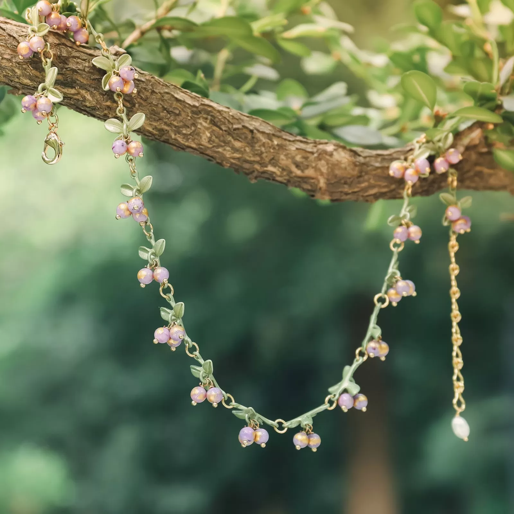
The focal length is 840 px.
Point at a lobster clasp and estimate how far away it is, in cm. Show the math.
Pixel: (53, 145)
Edges: (51, 163), (54, 131)
Size in pixels = √((54 − 51)² + (163 − 131)²) = 32 px
True size ≈ 1.2 cm
Depth = focal length × true size ÷ size in pixels = 840 × 1.2 ÷ 32 = 31.5 cm
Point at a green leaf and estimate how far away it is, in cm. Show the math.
Pixel: (478, 114)
Edges: (455, 111), (502, 119)
Size in pixels = √((502 − 455)² + (119 − 111)²) = 48 px
True size ≈ 2.0 cm
Depth = focal length × true size ÷ size in pixels = 840 × 2.0 ÷ 48 = 35.0 cm
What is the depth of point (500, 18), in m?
0.406
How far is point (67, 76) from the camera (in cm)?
31.1
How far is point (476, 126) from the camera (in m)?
0.367
